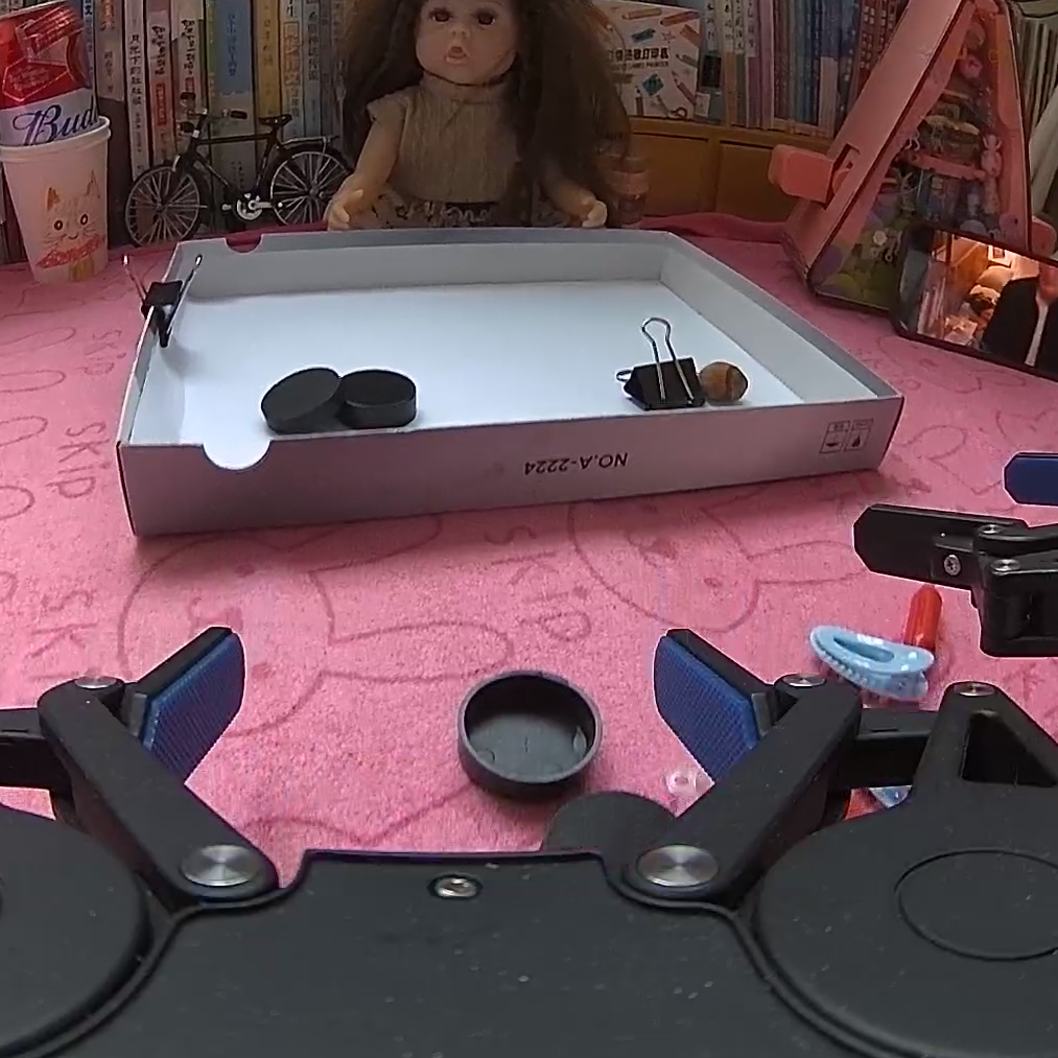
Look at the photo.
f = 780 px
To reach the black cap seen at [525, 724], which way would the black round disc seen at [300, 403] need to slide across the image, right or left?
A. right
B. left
A.
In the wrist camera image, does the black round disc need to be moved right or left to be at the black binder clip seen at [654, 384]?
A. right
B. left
A.
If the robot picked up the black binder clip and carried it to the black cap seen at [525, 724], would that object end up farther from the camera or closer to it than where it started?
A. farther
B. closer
B.
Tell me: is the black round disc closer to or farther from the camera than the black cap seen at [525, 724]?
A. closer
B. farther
B.
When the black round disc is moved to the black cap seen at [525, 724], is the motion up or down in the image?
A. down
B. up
A.
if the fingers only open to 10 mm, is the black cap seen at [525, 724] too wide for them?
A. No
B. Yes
B.
